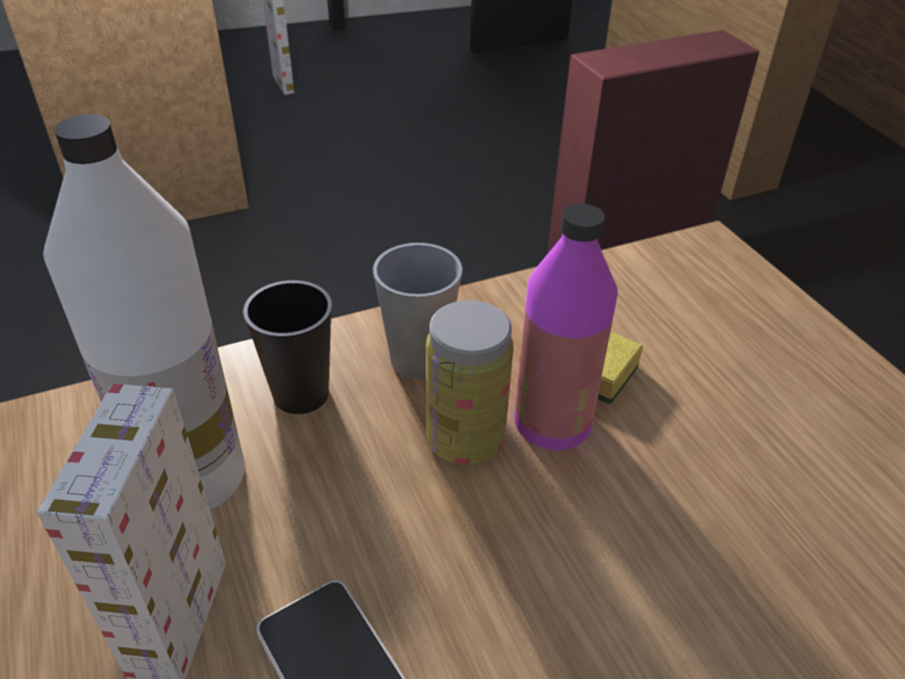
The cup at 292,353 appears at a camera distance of 65.6 centimetres.
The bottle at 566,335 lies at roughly 60.4 centimetres from the camera.
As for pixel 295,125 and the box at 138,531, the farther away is pixel 295,125.
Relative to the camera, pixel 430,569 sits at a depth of 60.1 centimetres.
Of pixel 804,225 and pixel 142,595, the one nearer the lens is pixel 142,595.
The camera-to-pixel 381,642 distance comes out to 55.1 centimetres.
